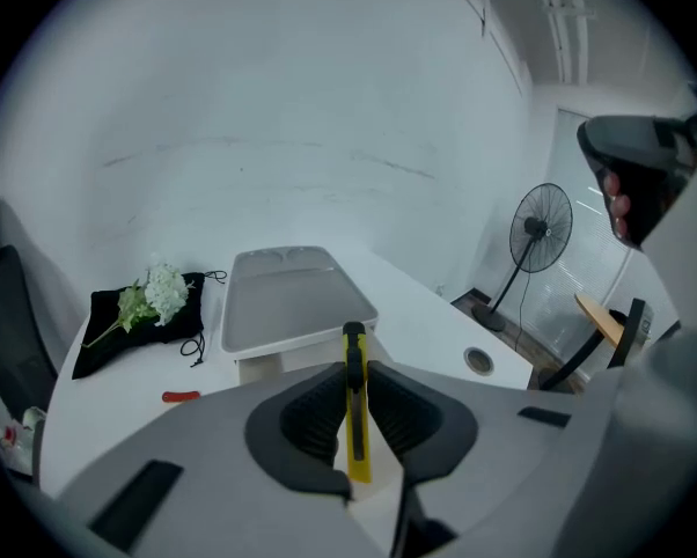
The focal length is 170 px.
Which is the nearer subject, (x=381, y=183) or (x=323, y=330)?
(x=323, y=330)

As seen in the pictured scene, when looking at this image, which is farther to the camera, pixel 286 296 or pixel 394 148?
pixel 394 148

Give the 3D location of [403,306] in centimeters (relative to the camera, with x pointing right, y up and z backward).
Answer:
(12.8, -6.4, -39.3)

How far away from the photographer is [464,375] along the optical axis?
0.243 metres

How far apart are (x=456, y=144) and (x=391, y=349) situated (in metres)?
0.894

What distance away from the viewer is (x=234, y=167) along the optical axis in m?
0.306

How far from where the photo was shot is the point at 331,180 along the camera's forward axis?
0.441m

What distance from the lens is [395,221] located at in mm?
646

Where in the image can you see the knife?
(354, 439)

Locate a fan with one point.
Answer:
(540, 232)

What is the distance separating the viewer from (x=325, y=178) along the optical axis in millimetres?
431

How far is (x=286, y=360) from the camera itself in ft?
0.766

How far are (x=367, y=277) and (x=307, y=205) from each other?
0.847 ft

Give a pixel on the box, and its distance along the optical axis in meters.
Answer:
[273,364], 0.221 meters

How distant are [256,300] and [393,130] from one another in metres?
0.599

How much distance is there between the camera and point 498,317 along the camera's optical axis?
4.967 feet

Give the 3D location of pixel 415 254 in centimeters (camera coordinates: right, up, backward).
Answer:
(32.9, 12.4, -82.5)

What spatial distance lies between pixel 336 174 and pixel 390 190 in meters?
0.217

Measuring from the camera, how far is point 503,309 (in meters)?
1.569

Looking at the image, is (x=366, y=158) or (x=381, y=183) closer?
(x=366, y=158)
